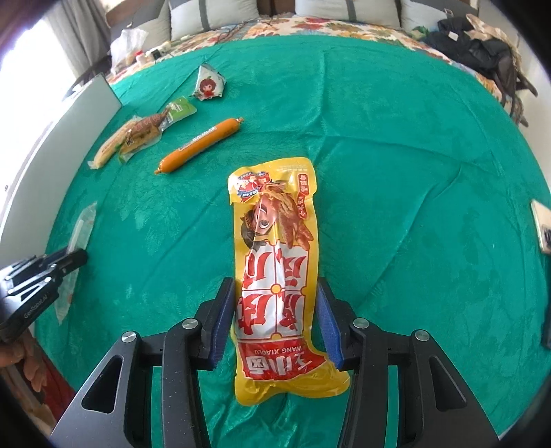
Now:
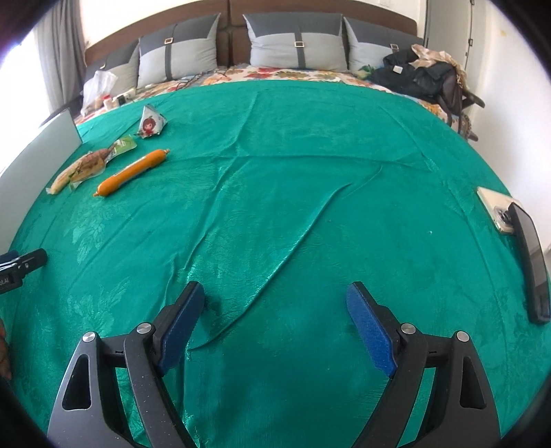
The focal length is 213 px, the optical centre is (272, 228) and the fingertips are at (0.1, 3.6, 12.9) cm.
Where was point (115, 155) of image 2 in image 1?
[171, 122]
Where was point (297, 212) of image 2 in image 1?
[395, 213]
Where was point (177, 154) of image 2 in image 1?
[251, 123]
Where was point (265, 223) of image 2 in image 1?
[368, 223]
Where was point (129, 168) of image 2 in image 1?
[197, 140]
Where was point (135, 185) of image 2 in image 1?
[208, 160]
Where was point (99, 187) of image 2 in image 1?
[161, 163]
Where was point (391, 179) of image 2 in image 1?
[469, 183]
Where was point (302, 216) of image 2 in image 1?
[399, 219]
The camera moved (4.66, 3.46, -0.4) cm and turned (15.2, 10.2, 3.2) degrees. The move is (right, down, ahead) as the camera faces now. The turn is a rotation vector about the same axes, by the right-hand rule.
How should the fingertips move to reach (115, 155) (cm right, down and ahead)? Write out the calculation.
Match in image 1: (171, 122)
Lens distortion: too large to triangulate
Estimated depth ~ 20.9 cm
Right of the camera ~ -20.4 cm
Down from the camera ~ -9.4 cm
From the fingertips = (right, down, depth) - fingertips = (-20.4, -9.4, 20.9) - (0.1, 3.6, 12.9) = (-20.5, -13.0, 8.0) cm
Between the fingers? no
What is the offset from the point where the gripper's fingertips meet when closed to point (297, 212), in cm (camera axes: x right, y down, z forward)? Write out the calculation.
Match in image 1: (395, 213)
Lens distortion: too large to triangulate
Estimated depth ~ 15.4 cm
Right of the camera = (x - centre x) * depth / focal length = (297 - 272) * 15.4 / 213 = 1.8 cm
Down from the camera = (y - centre y) * depth / focal length = (212 - 228) * 15.4 / 213 = -1.2 cm
From the fingertips = (right, down, depth) - fingertips = (1.8, -1.2, 15.4) - (0.1, 3.6, 12.9) = (1.7, -4.8, 2.5) cm
Between the fingers? no
